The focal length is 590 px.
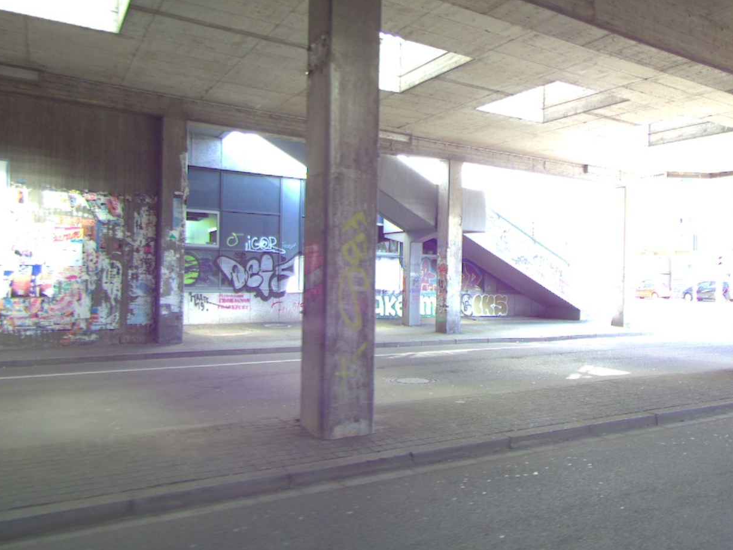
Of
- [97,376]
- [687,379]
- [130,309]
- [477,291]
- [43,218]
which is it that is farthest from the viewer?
[477,291]

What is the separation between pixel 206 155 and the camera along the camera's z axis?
16.1m

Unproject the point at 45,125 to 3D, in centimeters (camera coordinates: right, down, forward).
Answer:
(-596, -268, 1133)

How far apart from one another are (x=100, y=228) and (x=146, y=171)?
1408 millimetres

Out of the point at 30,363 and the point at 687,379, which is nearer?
the point at 687,379

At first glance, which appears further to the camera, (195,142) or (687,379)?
(195,142)

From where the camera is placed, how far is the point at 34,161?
37.0 ft

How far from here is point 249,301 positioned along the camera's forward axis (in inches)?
660

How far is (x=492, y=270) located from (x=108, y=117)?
13093 millimetres

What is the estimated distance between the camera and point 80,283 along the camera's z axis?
11618mm

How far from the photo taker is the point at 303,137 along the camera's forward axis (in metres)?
5.14

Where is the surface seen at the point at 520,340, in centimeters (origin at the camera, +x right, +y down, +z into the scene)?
(370, 152, 1389)

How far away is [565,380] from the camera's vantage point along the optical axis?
7567mm

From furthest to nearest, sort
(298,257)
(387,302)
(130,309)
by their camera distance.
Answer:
(387,302), (130,309), (298,257)

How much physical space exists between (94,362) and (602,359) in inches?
341

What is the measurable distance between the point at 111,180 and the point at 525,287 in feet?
46.5

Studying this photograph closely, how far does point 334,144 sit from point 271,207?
488 inches

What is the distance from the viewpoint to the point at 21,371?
8.99 meters

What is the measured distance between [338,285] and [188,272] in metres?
11.9

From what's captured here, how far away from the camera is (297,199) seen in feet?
17.1

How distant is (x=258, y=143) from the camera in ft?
54.9

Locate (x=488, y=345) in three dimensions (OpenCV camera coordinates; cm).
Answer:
(265, 146, 1261)
